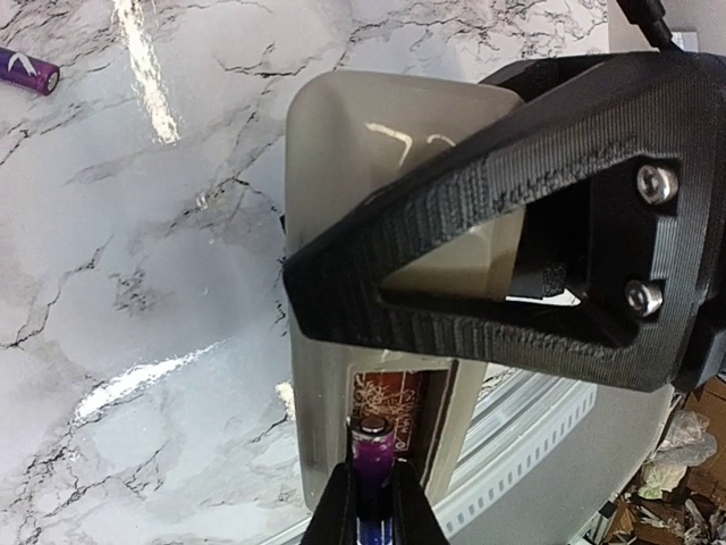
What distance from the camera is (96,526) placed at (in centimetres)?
12.1

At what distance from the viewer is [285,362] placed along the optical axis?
0.15 m

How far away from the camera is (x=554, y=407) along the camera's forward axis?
0.27 meters

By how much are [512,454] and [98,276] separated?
11.14 inches

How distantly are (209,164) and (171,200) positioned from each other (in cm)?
1.7

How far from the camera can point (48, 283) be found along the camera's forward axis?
9.7 cm

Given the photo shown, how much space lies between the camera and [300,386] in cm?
8.6

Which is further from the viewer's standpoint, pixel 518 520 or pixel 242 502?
pixel 518 520

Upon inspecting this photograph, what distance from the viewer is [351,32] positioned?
12.4 centimetres

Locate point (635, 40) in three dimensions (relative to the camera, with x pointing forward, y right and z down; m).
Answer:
(0.220, 0.219, -0.198)

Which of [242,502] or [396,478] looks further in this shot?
[242,502]

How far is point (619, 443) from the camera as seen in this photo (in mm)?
415

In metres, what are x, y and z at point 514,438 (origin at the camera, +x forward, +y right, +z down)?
(0.251, 0.106, 0.116)

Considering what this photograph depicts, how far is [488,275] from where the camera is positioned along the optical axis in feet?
0.23

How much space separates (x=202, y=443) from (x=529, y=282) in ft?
0.45

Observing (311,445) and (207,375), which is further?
(207,375)
